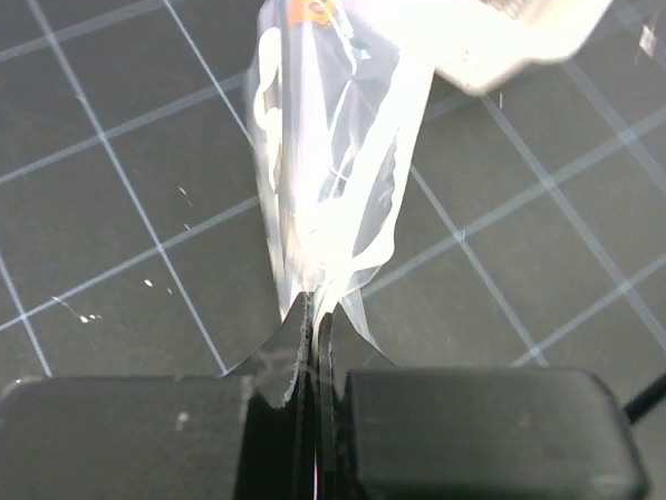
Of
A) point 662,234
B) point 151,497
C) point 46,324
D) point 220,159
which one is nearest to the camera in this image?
point 151,497

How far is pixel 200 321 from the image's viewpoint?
1.037 feet

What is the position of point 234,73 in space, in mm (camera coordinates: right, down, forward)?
(-86, -155, 382)

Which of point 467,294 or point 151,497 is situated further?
point 467,294

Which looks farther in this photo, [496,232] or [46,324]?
[496,232]

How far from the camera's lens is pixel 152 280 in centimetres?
32.0

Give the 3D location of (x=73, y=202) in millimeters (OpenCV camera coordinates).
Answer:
(-199, -36, 330)

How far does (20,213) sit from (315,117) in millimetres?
275

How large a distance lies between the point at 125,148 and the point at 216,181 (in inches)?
3.08

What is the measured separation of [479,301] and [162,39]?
35.1cm

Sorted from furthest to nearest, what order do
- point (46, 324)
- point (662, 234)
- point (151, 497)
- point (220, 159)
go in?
point (662, 234) → point (220, 159) → point (46, 324) → point (151, 497)

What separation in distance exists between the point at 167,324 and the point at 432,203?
229mm

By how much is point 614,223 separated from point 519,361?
15.7 cm

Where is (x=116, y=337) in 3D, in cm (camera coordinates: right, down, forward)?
(-15.3, 6.2, 30.6)

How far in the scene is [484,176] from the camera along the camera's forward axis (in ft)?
1.25

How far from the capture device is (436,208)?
0.37 metres

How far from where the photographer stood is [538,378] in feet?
0.11

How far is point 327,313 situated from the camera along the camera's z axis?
12.5 cm

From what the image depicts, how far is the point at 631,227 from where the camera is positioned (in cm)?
38.6

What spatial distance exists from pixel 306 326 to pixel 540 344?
291mm

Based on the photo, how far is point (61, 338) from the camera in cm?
30.1

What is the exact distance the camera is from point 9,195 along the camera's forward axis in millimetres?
326

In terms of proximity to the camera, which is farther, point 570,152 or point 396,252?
point 570,152
